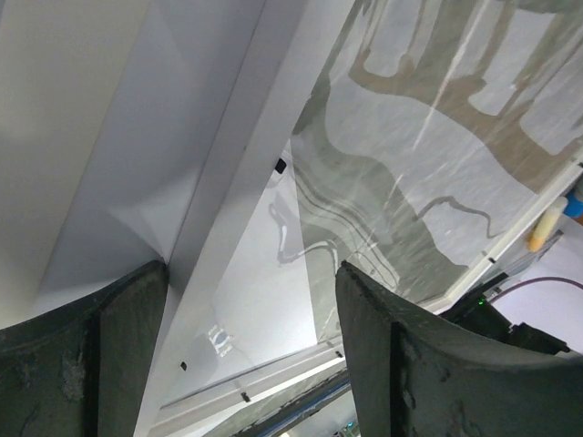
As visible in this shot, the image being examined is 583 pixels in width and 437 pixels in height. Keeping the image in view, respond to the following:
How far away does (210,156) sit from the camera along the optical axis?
124 mm

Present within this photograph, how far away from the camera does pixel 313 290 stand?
25.5 cm

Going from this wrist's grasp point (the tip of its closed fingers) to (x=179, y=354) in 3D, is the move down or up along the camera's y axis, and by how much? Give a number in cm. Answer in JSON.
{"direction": "down", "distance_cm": 4.5}

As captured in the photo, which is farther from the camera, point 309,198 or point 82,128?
point 309,198

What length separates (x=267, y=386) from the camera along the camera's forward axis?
30.3 centimetres

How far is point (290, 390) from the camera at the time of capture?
1.307 feet

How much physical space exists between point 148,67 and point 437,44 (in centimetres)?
11.9

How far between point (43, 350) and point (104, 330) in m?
0.03

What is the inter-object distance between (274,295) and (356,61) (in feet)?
0.45

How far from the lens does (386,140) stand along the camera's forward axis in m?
0.19

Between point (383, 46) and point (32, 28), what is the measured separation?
0.365 ft

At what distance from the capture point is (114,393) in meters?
0.10

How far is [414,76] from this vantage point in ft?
0.55

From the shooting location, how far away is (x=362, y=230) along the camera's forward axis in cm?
23.9

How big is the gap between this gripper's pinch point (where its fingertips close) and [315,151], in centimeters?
5.4

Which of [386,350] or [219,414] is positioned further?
[219,414]

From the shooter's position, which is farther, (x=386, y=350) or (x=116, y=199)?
(x=116, y=199)

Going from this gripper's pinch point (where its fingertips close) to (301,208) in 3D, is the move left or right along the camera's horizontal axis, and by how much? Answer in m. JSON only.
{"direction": "right", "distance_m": 0.021}

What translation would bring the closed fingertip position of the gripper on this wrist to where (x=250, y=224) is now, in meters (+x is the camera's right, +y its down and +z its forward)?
(-0.001, -0.016, 0.018)

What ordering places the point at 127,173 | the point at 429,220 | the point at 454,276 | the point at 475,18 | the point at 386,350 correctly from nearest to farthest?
the point at 386,350, the point at 127,173, the point at 475,18, the point at 429,220, the point at 454,276

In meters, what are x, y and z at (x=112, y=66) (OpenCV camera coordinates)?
(-0.042, -0.036, 0.089)

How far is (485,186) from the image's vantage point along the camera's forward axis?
31.7 cm

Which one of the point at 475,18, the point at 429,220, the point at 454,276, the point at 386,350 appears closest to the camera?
the point at 386,350

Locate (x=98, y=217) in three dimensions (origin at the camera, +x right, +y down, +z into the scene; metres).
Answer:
(-0.058, 0.000, 0.114)

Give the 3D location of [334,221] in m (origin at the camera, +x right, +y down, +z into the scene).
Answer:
(0.022, 0.002, 0.210)

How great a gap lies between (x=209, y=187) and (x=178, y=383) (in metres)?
0.15
